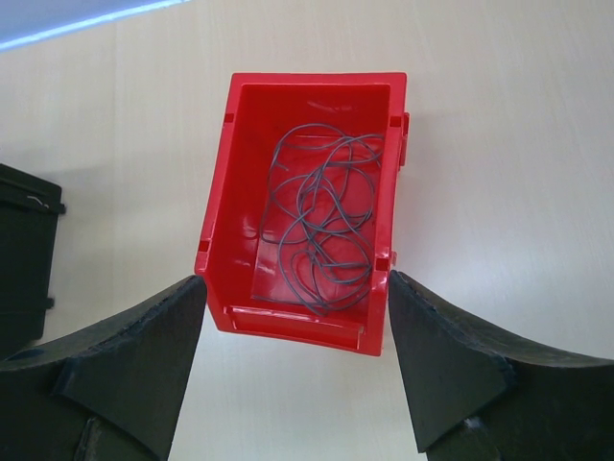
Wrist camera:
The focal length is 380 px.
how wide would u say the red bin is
4.6 inches
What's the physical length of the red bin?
7.0 inches
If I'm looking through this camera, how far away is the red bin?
10.0 inches
